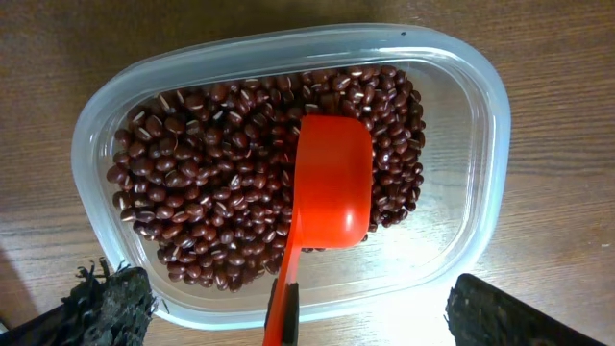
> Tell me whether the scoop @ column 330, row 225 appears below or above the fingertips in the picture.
above
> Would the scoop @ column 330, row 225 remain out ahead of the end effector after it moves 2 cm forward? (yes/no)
yes
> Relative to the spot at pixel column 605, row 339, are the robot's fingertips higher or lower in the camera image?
higher
